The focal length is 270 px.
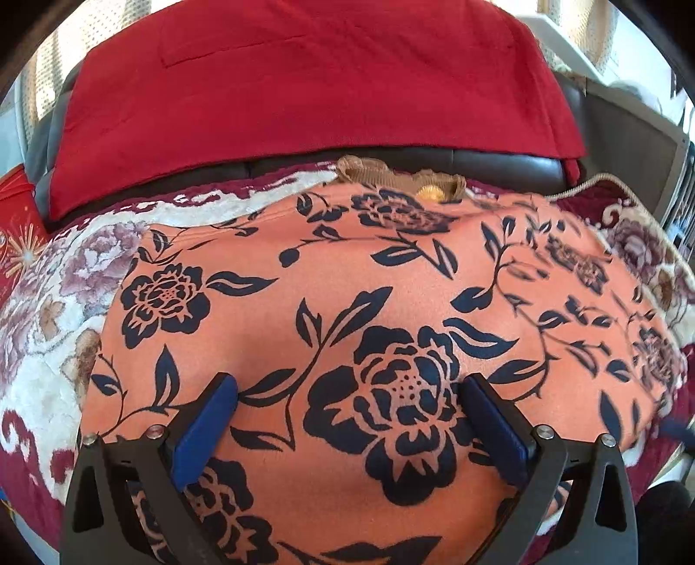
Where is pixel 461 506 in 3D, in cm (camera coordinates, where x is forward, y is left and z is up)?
(6.6, -4.0, -7.3)

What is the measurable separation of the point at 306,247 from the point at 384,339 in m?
0.065

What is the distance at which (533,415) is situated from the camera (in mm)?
90

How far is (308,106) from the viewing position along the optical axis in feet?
1.100

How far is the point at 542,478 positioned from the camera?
0.043m

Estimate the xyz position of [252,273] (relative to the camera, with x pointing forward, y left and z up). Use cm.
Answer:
(13.7, 5.1, 1.3)

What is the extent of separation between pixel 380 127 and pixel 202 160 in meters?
0.284

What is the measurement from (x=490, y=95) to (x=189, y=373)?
588mm

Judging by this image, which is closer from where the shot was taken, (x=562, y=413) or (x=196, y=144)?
(x=562, y=413)

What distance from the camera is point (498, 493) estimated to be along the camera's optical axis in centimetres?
6.6

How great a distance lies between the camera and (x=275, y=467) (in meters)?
0.080

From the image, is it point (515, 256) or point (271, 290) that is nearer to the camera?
point (271, 290)

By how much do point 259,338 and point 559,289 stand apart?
0.192 m

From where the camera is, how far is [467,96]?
0.341 meters

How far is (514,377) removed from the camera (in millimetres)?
104

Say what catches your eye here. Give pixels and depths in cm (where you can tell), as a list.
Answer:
- red cushion cover (303, 87): 32.6 cm
- plush floral blanket (52, 313)

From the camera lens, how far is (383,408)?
9.3 centimetres

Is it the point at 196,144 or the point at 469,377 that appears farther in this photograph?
the point at 196,144
